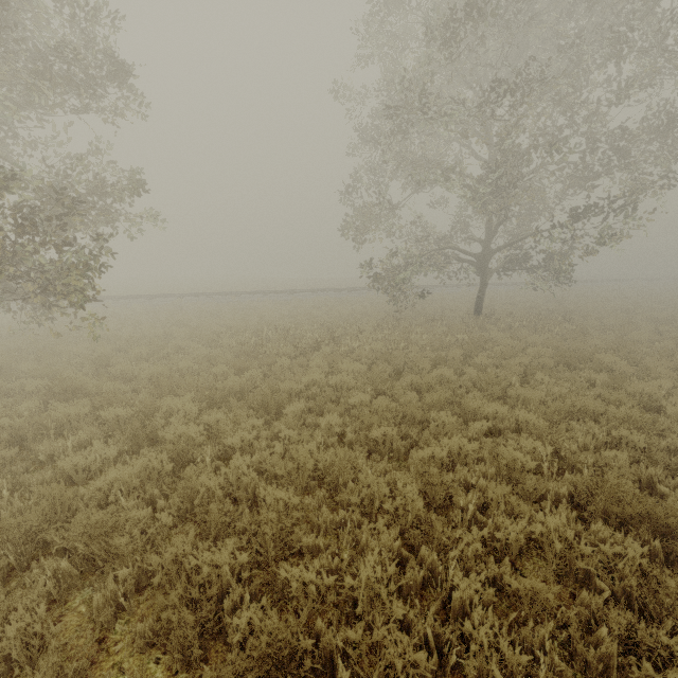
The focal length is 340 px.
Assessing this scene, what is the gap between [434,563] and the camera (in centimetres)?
378

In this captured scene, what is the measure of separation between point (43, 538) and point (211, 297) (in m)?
24.5

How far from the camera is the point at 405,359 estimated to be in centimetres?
1120

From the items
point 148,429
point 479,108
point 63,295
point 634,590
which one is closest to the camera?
point 634,590

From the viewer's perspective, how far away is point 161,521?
4742 mm

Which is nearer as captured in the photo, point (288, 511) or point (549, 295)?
point (288, 511)

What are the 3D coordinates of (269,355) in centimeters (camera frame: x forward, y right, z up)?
(1123, -230, -54)

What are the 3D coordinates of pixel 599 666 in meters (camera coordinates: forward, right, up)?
(2.90, 2.22, -2.80)

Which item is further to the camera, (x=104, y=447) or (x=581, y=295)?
(x=581, y=295)

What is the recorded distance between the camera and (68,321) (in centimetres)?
1783

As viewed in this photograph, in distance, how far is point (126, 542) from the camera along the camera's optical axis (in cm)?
385

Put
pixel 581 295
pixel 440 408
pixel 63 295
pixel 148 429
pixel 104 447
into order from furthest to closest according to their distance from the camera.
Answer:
1. pixel 581 295
2. pixel 63 295
3. pixel 440 408
4. pixel 148 429
5. pixel 104 447

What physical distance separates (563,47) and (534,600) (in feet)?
49.6

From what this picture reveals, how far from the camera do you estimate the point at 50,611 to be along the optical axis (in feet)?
11.6

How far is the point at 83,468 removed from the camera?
18.0 feet

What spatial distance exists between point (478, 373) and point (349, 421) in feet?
13.2

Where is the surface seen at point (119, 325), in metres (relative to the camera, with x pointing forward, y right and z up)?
(17.23, -11.18, 0.67)

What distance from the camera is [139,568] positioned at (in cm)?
387

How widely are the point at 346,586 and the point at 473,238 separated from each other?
61.0 ft

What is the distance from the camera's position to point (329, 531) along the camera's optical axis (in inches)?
172

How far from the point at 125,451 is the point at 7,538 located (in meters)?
2.15

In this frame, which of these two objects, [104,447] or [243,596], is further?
[104,447]

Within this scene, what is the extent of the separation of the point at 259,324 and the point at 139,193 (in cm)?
691
